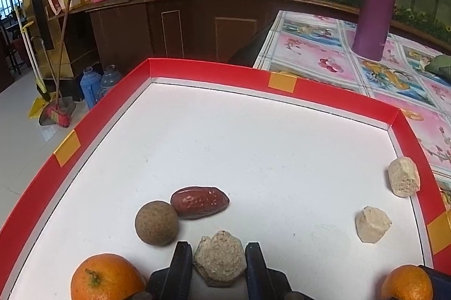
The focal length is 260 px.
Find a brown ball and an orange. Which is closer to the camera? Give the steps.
Brown ball: at (156, 220), depth ≈ 12.1 cm
Orange: at (103, 280), depth ≈ 8.9 cm
Compare the depths: 8.9 < 12.1
Closer to the camera: orange
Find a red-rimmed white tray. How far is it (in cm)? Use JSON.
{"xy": [300, 154], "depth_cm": 18.4}
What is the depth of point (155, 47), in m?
1.26
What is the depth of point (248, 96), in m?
0.23
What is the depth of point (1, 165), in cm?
132.8
